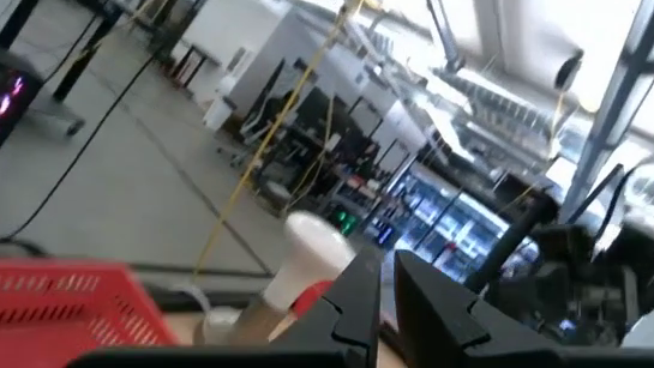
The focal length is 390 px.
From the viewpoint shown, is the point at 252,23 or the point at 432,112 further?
the point at 252,23

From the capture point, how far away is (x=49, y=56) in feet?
10.765

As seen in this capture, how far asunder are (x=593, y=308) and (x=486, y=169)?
4.719 metres

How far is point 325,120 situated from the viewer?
16.377 ft

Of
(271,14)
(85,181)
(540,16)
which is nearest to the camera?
(85,181)

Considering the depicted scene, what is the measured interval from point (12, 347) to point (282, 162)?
4.923 m

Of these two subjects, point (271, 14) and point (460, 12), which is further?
point (271, 14)

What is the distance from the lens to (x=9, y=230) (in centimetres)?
169.0

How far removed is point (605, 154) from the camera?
2.807 metres

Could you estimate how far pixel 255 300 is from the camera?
42.2 centimetres

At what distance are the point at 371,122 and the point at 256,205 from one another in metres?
1.861

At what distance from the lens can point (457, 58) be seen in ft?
13.125

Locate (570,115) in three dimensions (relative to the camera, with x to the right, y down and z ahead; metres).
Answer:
(2.289, -0.644, 3.525)

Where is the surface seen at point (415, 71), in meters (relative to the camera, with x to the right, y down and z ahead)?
(1.046, -1.324, 4.549)

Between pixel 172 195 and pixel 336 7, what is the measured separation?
309.8cm

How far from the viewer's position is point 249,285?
2664mm

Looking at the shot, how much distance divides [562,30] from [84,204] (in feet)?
11.626

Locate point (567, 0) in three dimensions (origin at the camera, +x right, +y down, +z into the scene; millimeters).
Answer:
(1735, -1329, 2728)

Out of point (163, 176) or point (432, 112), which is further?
point (432, 112)

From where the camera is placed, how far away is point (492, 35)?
138.15 inches

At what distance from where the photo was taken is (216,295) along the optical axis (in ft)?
1.577

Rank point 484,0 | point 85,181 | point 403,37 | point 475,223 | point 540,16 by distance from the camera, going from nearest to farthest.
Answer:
point 85,181, point 540,16, point 484,0, point 403,37, point 475,223

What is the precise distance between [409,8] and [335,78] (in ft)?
4.626
